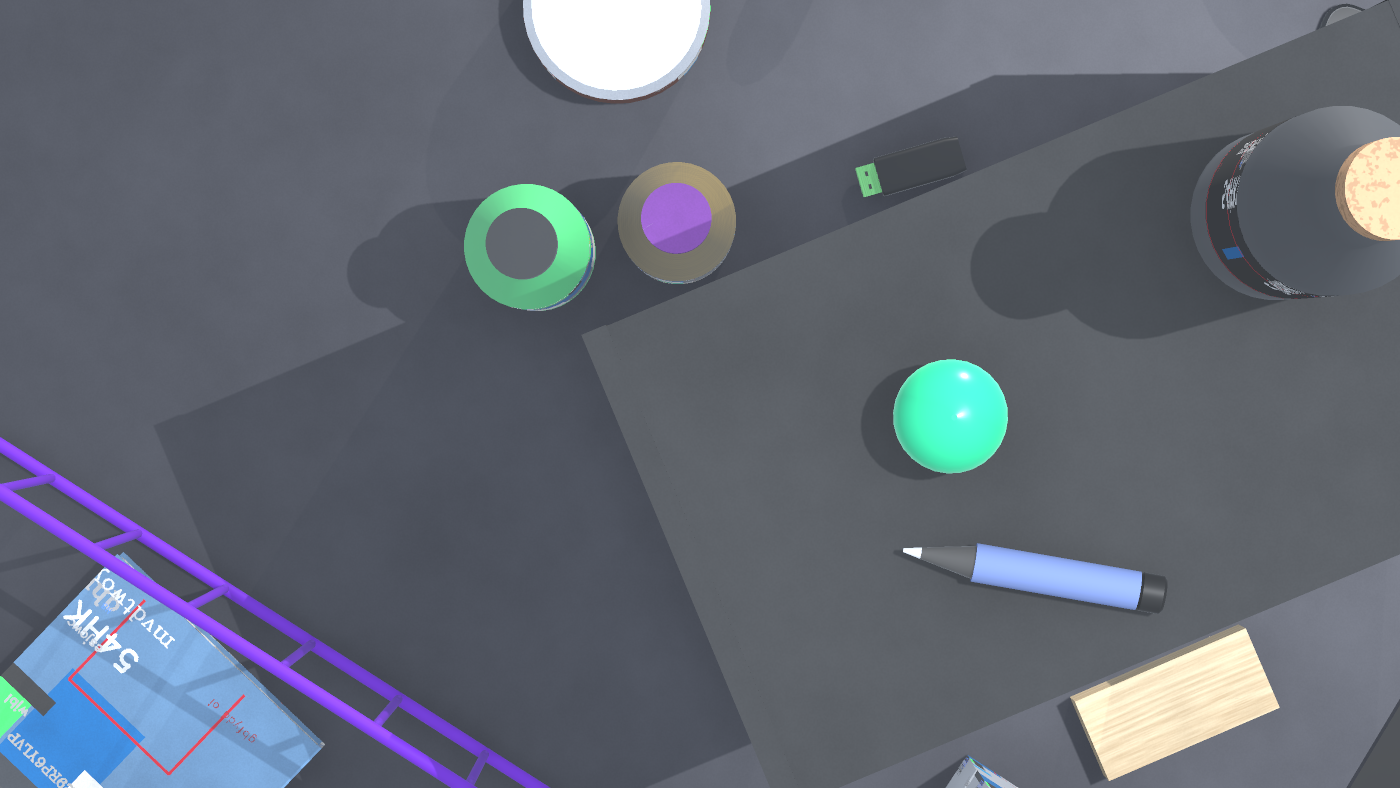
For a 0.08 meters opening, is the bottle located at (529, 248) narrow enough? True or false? true
